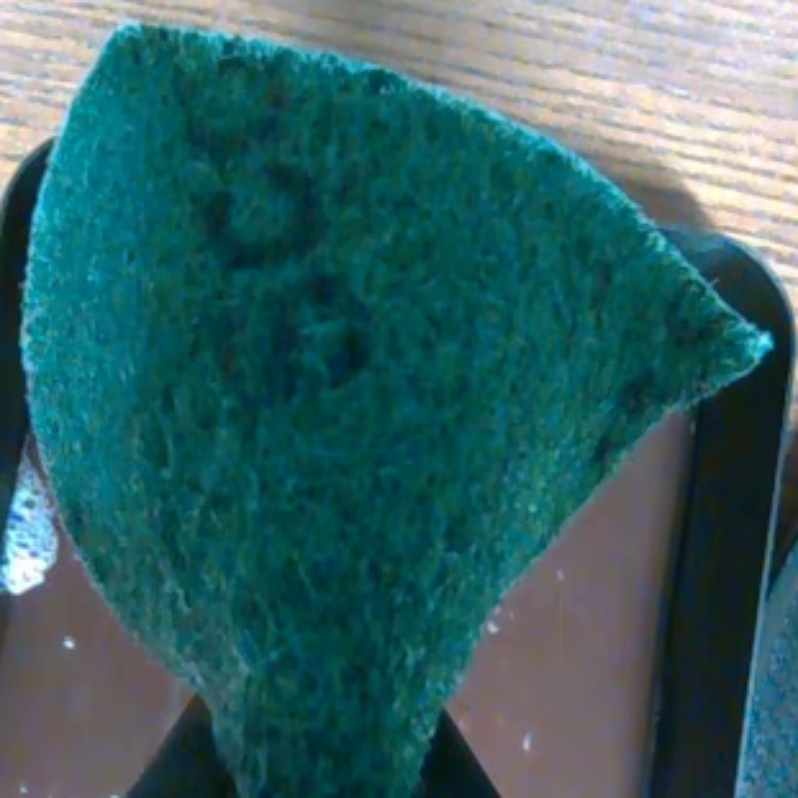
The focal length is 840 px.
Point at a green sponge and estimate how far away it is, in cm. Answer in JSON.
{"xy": [373, 324], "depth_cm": 6.6}
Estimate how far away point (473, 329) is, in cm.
6.8
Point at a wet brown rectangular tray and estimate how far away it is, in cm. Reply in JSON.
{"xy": [619, 635], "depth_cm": 22.1}
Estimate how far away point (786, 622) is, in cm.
22.8
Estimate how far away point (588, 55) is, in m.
0.241
